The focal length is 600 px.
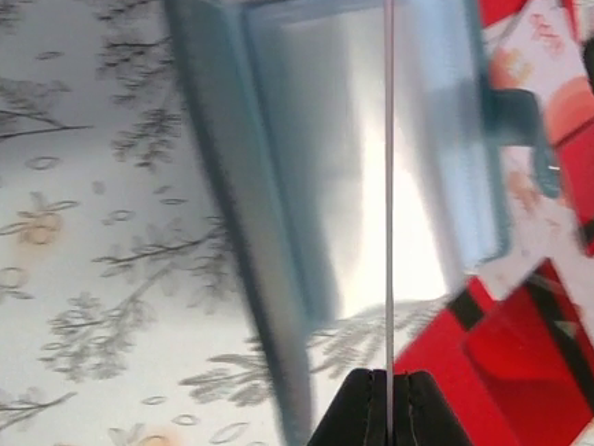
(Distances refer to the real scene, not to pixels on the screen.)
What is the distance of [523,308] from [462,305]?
0.031 meters

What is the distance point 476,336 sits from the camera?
22.4 centimetres

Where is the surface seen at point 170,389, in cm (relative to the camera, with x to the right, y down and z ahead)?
(-3.6, 4.9, 18.5)

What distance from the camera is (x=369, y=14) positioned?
0.170 metres

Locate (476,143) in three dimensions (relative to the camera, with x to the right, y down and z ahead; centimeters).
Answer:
(6.2, -2.7, 19.8)

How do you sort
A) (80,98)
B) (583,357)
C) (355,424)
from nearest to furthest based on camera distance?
(355,424)
(80,98)
(583,357)

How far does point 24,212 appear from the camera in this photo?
0.536ft

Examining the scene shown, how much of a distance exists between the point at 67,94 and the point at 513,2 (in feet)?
0.502

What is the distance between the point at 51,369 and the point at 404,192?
0.365ft

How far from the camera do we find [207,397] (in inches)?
7.49

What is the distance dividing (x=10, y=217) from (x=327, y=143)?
0.085 meters

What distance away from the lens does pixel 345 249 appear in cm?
18.3

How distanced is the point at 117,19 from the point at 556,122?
0.526ft

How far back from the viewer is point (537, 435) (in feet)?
0.803

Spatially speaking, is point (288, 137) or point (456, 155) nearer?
point (288, 137)

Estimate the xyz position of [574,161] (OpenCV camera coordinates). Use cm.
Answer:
(11.2, -2.5, 22.7)

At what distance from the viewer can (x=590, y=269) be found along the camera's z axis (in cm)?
24.1

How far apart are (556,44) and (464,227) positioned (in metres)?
0.083

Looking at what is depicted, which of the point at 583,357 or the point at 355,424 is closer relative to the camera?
the point at 355,424

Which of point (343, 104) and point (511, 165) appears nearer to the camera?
point (343, 104)

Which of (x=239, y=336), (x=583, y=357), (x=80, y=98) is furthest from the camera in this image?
(x=583, y=357)

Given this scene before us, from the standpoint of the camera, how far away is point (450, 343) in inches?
8.68

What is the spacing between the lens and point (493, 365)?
0.754 ft
